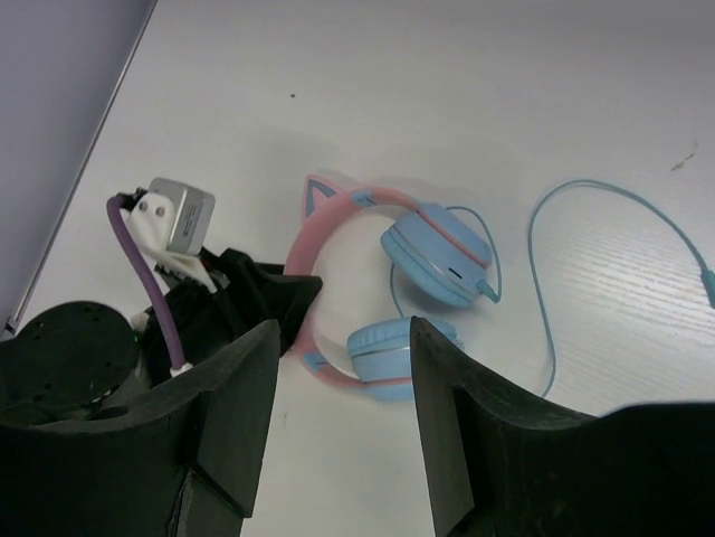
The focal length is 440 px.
**Question:** For the round ear cup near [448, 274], the stationary target, which direction must the pointed triangular cat ear be moved horizontally in the image?
**Answer:** right

**Question:** Is the round ear cup over 0.05 metres wide? (yes/no)
**Answer:** Yes

**Question:** If the round ear cup were pushed to the pointed triangular cat ear, would it move closer to the viewer or farther from the viewer?
**Answer:** farther

**Question:** Down or up in the picture: which way must the round ear cup go to end up at the pointed triangular cat ear?
**Answer:** up

